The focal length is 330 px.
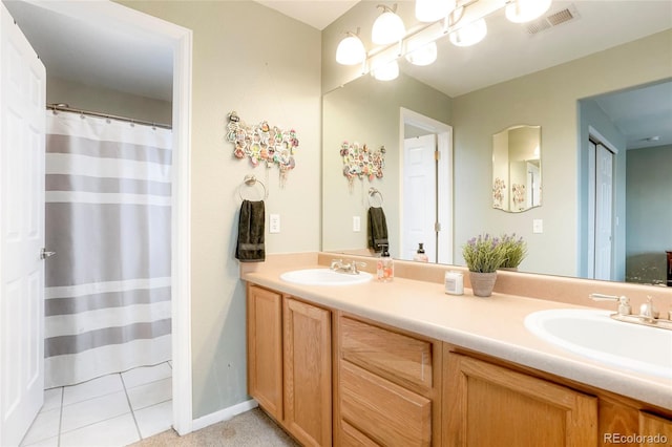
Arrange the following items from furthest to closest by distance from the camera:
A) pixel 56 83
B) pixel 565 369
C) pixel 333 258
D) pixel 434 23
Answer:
pixel 56 83
pixel 333 258
pixel 434 23
pixel 565 369

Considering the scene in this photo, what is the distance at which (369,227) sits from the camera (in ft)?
6.80

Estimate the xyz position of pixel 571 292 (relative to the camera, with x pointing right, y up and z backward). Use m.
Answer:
(0.84, -0.25, -1.18)

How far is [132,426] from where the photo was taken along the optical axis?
71.4 inches

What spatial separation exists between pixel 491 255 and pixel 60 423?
242 cm

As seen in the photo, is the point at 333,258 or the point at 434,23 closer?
the point at 434,23

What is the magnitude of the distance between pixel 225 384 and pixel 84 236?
59.7 inches

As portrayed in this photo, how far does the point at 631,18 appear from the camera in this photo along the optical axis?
3.61ft

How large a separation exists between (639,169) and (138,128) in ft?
9.78

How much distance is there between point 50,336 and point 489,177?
2914 mm

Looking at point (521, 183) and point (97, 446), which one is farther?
point (97, 446)

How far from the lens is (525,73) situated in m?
1.35

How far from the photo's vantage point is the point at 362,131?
2117mm

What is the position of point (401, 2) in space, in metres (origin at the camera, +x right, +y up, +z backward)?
(0.35, 1.18, -1.77)

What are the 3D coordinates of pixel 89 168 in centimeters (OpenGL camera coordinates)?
(-177, 40, -238)

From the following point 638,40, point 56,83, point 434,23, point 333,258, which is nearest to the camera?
point 638,40

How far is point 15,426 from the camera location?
1.56 m

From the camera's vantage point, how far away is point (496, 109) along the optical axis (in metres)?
1.46

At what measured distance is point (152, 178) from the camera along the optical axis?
2.64 m

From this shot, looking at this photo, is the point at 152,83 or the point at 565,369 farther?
the point at 152,83

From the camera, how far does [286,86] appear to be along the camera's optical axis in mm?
2121

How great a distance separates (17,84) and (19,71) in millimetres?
75

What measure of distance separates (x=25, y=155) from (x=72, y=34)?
988 millimetres
